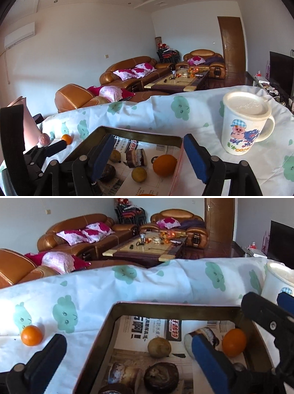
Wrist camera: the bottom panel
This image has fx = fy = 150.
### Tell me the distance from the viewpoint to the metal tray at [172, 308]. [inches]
The metal tray at [172, 308] sits about 8.0 in away.

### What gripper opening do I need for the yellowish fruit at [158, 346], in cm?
Something like 2.9 cm.

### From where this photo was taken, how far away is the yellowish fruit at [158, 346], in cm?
I'd estimate 16.8 cm.

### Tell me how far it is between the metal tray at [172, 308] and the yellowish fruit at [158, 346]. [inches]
Around 2.4 in.

